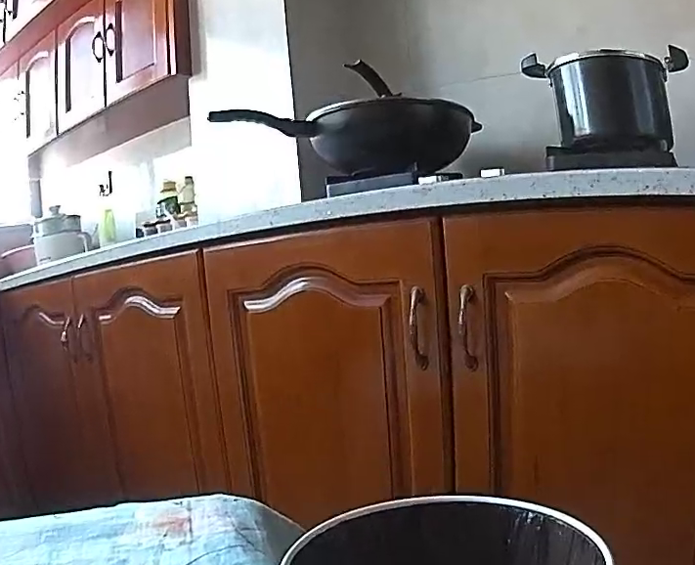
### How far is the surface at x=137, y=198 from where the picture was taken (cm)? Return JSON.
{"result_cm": 195.8}

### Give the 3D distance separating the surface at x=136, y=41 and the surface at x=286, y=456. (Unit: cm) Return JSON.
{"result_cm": 122.1}

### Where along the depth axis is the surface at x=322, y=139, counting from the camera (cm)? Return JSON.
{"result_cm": 111.0}

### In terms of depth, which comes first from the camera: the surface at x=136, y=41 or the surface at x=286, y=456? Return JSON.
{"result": "surface at x=286, y=456"}

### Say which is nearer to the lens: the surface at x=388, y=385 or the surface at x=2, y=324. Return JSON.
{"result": "surface at x=388, y=385"}

